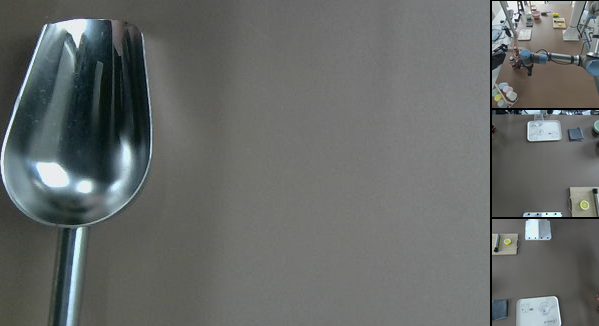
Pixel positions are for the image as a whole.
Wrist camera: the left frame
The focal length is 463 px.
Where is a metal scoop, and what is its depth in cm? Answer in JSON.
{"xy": [80, 136], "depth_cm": 32.4}
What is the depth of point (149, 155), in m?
0.312
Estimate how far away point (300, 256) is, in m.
0.352
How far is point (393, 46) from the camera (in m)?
0.348
